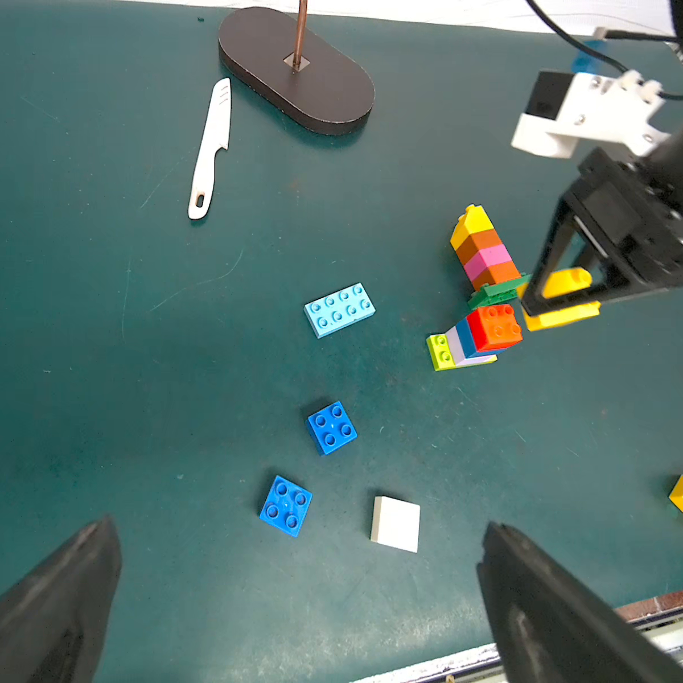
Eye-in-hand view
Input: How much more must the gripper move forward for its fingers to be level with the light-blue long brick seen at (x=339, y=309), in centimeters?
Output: Roughly 27.5 centimeters.
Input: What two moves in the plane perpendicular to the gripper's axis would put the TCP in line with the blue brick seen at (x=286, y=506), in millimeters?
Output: The sideways and vertical offset from the gripper's axis to the blue brick seen at (x=286, y=506) is 11 millimeters to the left and 158 millimeters down.
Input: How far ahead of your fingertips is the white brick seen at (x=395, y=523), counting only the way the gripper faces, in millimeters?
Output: 141 millimeters in the pointing direction.
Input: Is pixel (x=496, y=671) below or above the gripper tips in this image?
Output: Pixel (x=496, y=671) appears below the gripper tips in the image.
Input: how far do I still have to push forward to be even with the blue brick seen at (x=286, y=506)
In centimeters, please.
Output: The blue brick seen at (x=286, y=506): 14.4 centimeters.
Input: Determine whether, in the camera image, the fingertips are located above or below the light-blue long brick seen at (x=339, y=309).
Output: The fingertips appear below the light-blue long brick seen at (x=339, y=309) in the camera image.
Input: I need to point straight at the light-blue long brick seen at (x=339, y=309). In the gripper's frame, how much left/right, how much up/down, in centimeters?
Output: Move the gripper 3.8 centimeters to the right and 6.0 centimeters down.
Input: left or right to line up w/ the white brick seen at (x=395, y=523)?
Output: It's right for the white brick seen at (x=395, y=523).
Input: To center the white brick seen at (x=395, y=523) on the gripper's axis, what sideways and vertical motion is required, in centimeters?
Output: The sideways and vertical offset from the gripper's axis to the white brick seen at (x=395, y=523) is 7.4 centimeters to the right and 17.2 centimeters down.
